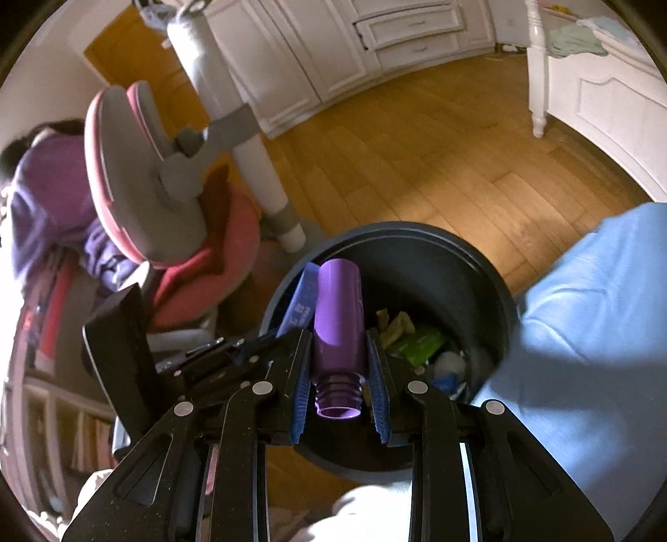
<question>delta depth the blue wrapper located at (302, 302) vs pixel (221, 395)?
(A) 85 mm
(B) 154 mm
(C) 280 mm
(D) 507 mm</question>
<answer>A</answer>
<question>I want to know how far the purple tube located at (337, 317) is from the camera.
(A) 58 mm
(B) 120 mm
(C) 174 mm
(D) 84 mm</question>
<answer>B</answer>
<question>Depth to pixel (184, 97), please.
(A) 924 mm
(B) 3216 mm
(C) 1724 mm</question>
<answer>C</answer>
<question>What's the depth to pixel (462, 377)?
(A) 391 mm
(B) 664 mm</question>
<answer>A</answer>
<question>I wonder if pixel (137, 146) is further away from the camera than pixel (233, 192).
(A) Yes
(B) No</question>
<answer>B</answer>
